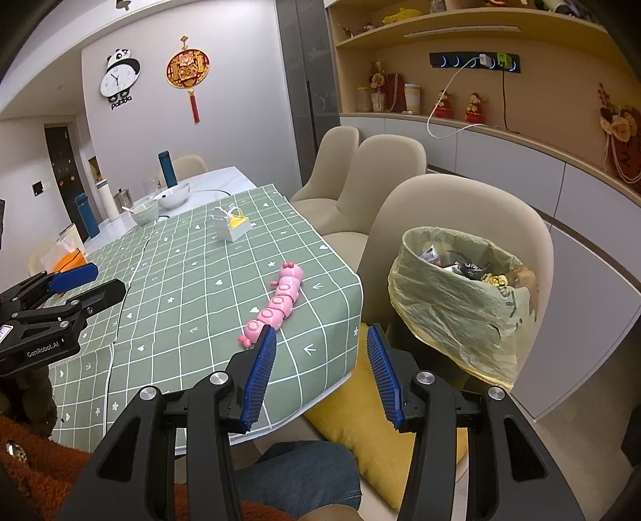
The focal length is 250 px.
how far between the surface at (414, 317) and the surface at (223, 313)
26.8 centimetres
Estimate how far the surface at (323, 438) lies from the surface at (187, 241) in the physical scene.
56.0 centimetres
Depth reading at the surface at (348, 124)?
126.4 centimetres
